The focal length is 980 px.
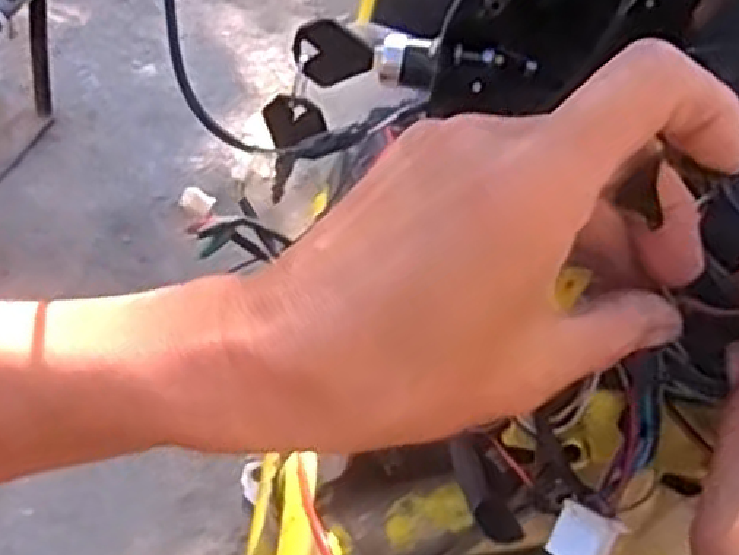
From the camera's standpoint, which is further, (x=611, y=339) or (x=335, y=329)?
(x=611, y=339)

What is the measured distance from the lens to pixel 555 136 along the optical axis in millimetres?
255

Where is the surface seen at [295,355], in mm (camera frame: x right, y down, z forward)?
(-20, 22, 265)

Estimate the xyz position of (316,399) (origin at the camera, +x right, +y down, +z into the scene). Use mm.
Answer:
(-15, 34, 266)

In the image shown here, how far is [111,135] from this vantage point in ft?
4.72

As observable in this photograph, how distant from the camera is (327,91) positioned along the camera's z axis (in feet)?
1.36

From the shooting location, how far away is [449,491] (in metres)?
0.43

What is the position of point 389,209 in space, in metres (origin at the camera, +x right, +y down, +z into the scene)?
(0.005, -0.018, 0.268)

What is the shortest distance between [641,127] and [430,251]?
0.196 ft

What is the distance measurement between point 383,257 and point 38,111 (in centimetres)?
124.1

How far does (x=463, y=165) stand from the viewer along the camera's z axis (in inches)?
10.27

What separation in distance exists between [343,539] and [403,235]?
20.6 centimetres

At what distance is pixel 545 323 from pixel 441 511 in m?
0.18

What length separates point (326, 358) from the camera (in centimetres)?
26.4

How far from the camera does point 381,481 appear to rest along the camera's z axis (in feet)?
1.44

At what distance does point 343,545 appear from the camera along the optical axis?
0.42m

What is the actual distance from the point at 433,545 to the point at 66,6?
1375 millimetres

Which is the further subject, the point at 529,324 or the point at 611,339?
the point at 611,339

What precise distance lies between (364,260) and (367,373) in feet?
0.10

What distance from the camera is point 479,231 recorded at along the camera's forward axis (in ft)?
0.84
